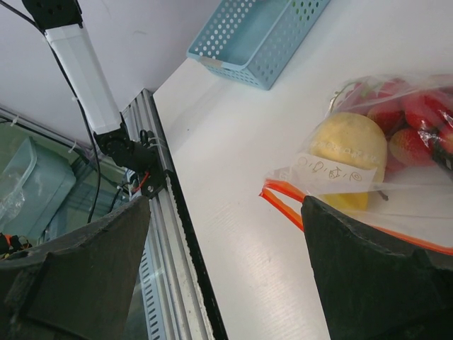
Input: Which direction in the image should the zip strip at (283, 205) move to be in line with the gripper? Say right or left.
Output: left
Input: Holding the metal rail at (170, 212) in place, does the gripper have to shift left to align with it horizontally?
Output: yes
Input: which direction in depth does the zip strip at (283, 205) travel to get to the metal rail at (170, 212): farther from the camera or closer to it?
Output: farther
